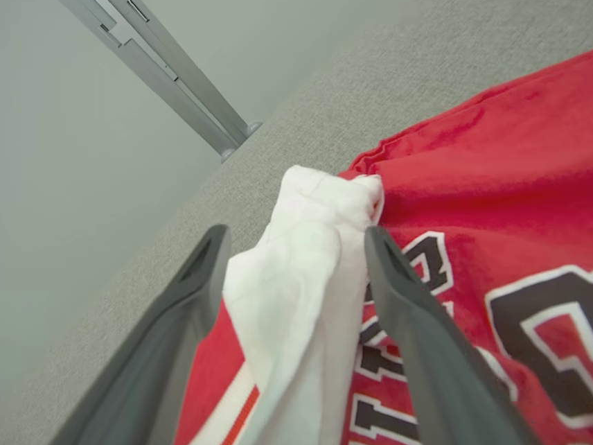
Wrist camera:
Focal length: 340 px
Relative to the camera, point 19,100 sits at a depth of 449 mm.
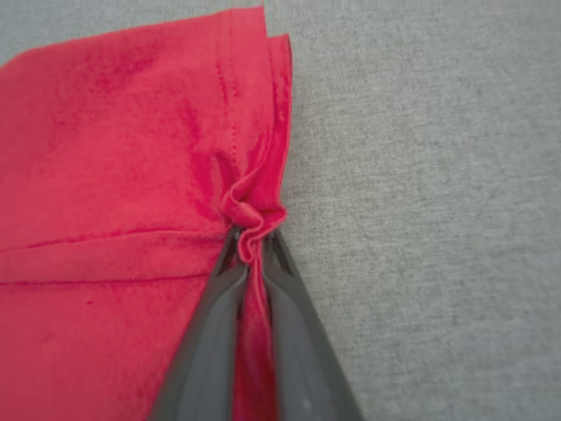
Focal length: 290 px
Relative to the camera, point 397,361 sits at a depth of 85 mm.
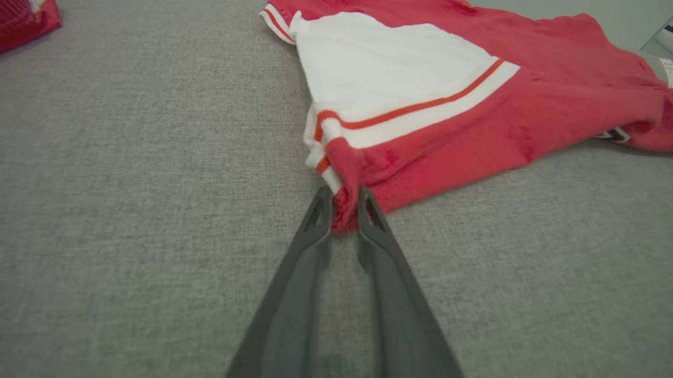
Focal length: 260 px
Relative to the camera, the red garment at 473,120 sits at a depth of 137 mm.
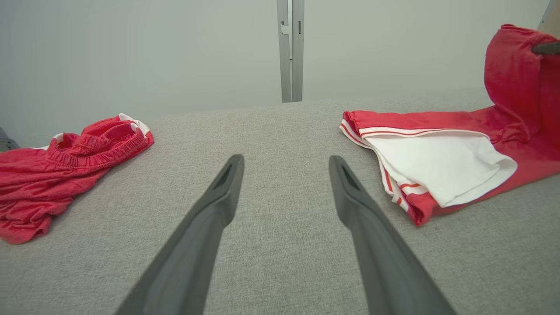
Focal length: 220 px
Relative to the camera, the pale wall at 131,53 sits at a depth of 632 mm.
